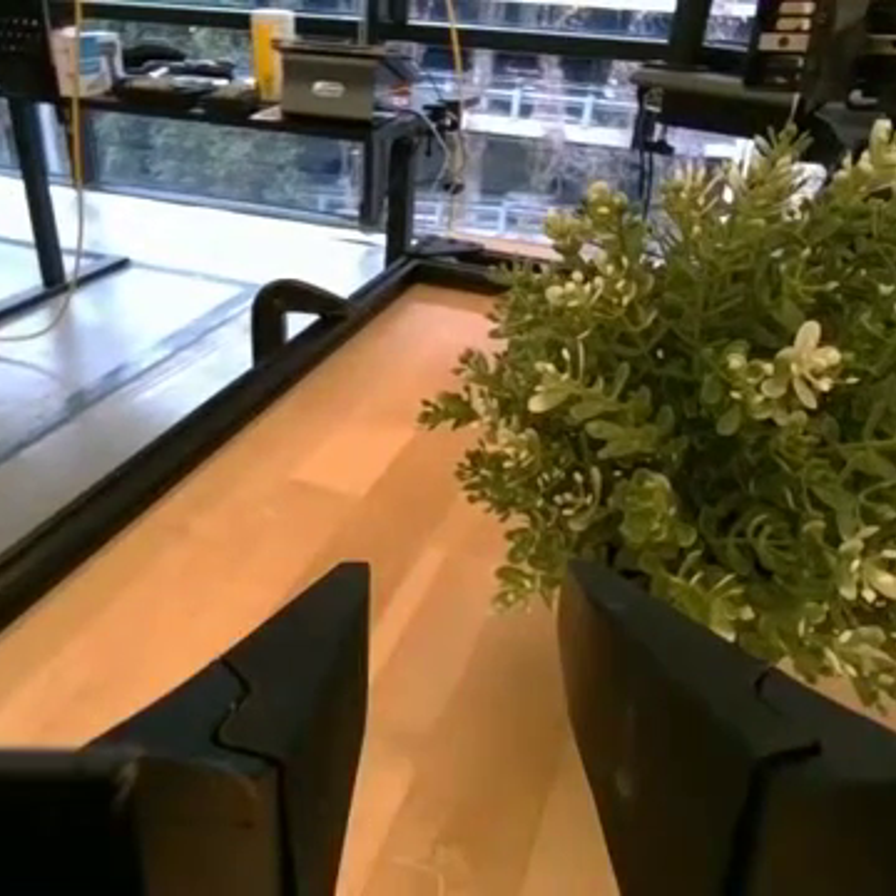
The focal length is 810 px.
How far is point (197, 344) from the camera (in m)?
2.478
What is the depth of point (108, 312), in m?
2.643
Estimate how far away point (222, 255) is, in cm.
315.5
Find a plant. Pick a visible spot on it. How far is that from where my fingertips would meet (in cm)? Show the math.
Where the fingertips would meet: pixel (470, 596), depth ≈ 11.0 cm
Plant: pixel (767, 431), depth ≈ 20.2 cm
Forward = object depth - fingertip depth = 20.2 - 11.0 = 9.2 cm
Right of the fingertips ≈ 8.4 cm
Down from the fingertips ≈ -2.5 cm
Distance = √(forward² + right² + down²) = √(9.2² + 8.4² + (-2.5)²) = 12.7 cm
